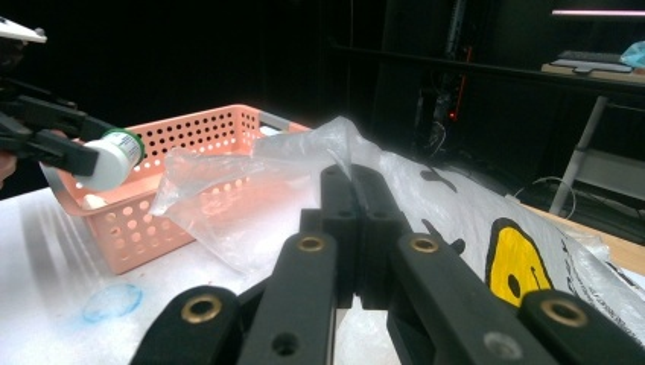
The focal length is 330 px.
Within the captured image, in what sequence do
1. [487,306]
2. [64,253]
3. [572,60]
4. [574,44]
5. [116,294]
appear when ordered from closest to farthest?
[487,306] → [116,294] → [64,253] → [572,60] → [574,44]

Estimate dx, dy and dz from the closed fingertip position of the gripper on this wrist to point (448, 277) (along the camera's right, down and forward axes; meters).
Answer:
(0.015, 0.011, -0.051)

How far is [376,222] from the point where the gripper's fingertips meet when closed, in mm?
35

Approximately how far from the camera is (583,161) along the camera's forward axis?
1.38 metres

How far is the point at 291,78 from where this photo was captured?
1.60 metres

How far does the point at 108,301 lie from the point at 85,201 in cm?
17.8

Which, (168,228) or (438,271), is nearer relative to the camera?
(438,271)

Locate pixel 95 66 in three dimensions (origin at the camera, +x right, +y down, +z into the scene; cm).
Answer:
(-72.2, -37.0, 104.4)

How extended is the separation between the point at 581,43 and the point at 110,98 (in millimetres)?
1973

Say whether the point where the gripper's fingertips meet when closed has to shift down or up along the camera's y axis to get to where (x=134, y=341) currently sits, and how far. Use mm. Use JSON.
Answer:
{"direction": "down", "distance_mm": 123}

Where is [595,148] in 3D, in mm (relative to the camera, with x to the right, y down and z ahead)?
(1128, -140, 1353)

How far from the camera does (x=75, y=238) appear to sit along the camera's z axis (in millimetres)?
382

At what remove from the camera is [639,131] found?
4.079 ft

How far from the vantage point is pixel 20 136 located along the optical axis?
23.1 cm

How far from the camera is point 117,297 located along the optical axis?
0.31 m

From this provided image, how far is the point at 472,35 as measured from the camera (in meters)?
1.85

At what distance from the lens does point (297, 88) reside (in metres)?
1.61

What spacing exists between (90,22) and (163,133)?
2.598ft

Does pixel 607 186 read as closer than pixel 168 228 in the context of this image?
No

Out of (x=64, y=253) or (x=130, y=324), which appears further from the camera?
(x=64, y=253)

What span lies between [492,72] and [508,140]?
88.8cm

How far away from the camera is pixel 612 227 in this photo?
1.52m

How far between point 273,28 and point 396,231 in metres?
1.64

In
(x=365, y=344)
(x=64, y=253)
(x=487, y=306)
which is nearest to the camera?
(x=487, y=306)

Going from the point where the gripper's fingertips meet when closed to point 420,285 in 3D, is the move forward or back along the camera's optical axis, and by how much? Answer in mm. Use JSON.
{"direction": "back", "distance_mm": 52}

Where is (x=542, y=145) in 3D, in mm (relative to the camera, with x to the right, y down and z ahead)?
(1056, -177, 1573)

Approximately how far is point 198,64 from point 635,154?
1742mm
